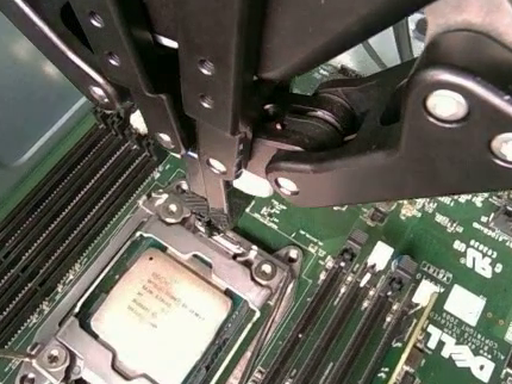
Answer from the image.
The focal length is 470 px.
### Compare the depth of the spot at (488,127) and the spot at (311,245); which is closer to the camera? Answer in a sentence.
The spot at (488,127) is nearer the lens.

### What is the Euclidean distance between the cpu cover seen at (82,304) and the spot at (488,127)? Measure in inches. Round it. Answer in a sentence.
That's roughly 6 inches.

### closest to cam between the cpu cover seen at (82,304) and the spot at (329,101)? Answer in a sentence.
The nearer one is the spot at (329,101).

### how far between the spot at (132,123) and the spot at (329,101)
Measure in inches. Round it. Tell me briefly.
Just about 5 inches.

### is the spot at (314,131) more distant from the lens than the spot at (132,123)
no

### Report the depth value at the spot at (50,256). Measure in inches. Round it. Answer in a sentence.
It's roughly 8 inches from the lens.

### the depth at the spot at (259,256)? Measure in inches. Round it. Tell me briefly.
Approximately 7 inches.

